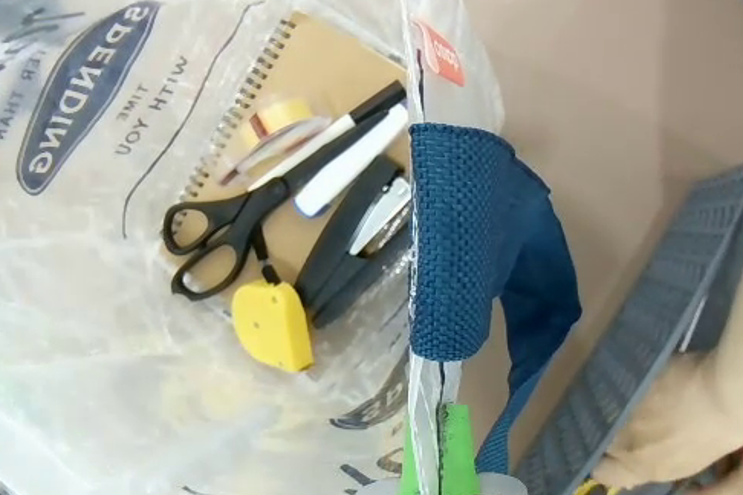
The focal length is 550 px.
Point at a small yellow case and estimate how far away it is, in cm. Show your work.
Pixel: (275, 326)
Endpoints: (264, 281), (278, 368)
Size in the image = √((278 - 264)² + (368 - 281)²) = 88 px
Real size ≈ 6.0 cm
Distance = focal length × real size / size in the image = 550 × 6.0 / 88 = 37.5 cm
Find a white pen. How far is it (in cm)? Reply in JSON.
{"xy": [353, 162], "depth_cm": 34.9}
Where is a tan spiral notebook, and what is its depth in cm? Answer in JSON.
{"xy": [329, 64], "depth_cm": 36.5}
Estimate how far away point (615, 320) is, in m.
0.359
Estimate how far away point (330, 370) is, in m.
0.406
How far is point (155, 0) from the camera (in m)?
0.374
